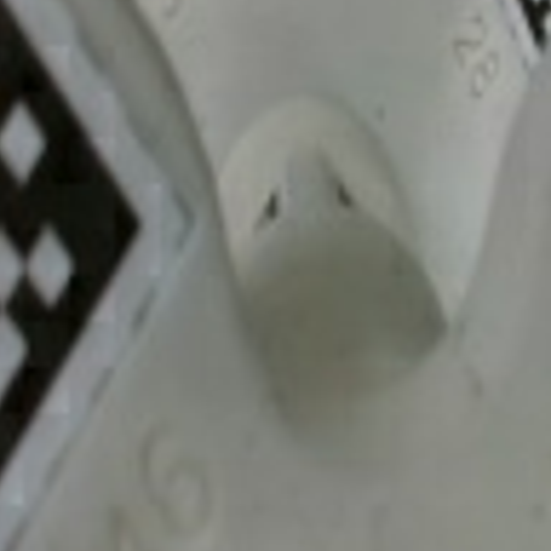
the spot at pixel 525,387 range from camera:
2.6in
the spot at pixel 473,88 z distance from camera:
6.8in
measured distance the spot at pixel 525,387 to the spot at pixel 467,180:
4.4in
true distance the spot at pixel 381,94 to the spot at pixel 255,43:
1.0in
